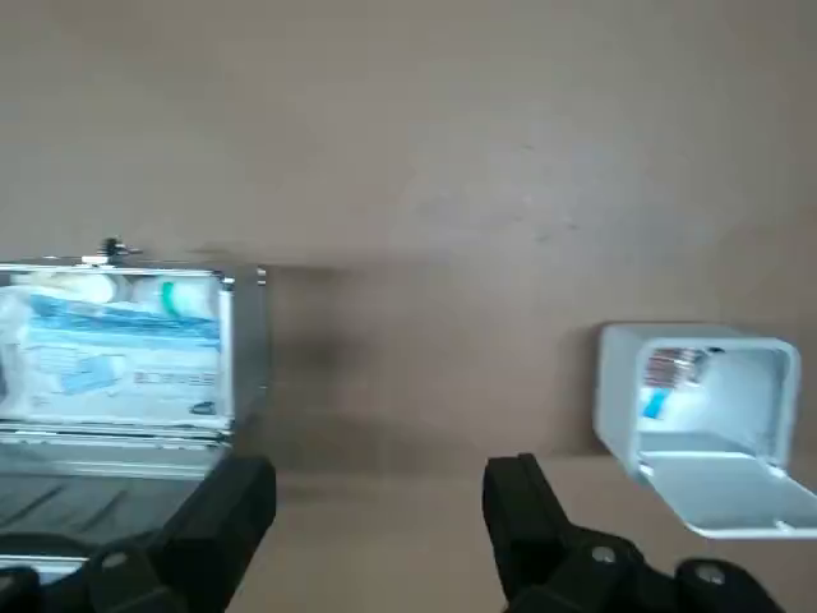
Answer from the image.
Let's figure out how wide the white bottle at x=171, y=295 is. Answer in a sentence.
The breadth of the white bottle at x=171, y=295 is about 0.038 m.
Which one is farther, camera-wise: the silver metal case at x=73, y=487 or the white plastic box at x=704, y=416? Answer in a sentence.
Of the silver metal case at x=73, y=487 and the white plastic box at x=704, y=416, the more distant from the viewpoint is the white plastic box.
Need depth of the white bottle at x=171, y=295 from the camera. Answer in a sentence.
The estimated depth of the white bottle at x=171, y=295 from the camera is 0.462 m.
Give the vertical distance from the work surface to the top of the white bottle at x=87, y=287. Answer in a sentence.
Measured up from the work surface, the highest point of the white bottle at x=87, y=287 is at 0.105 m.
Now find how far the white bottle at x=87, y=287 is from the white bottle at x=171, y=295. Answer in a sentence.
A straight line from the white bottle at x=171, y=295 to the white bottle at x=87, y=287 would be 0.085 m long.
